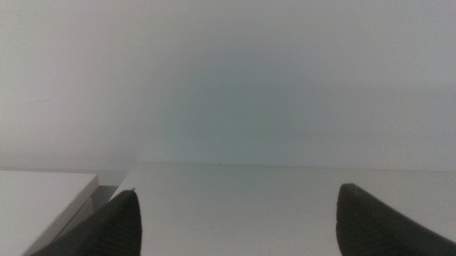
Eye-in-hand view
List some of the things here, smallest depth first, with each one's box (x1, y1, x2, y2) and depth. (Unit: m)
- white cabinet: [0, 171, 98, 256]; 0.501 m
- white cabinet: [113, 164, 456, 256]; 0.511 m

